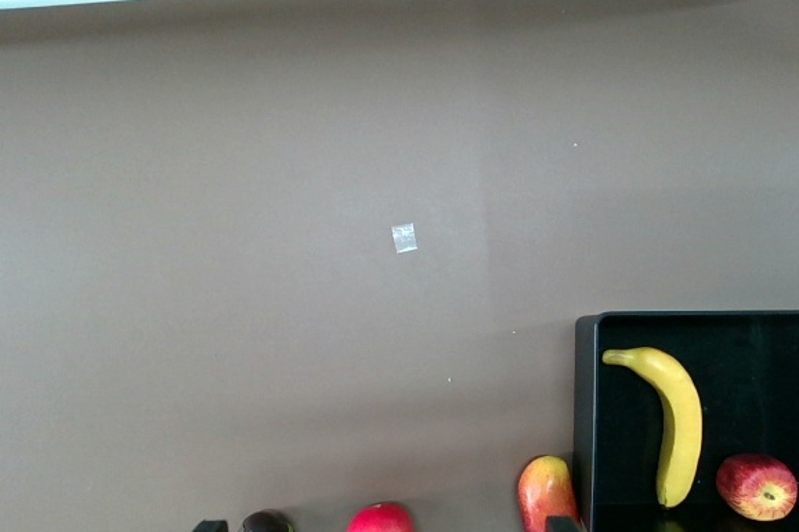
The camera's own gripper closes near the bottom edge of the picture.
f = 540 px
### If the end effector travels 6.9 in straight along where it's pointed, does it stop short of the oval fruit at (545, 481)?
yes

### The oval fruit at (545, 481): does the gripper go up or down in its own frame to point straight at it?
down

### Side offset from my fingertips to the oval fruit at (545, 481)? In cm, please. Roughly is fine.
14 to the right

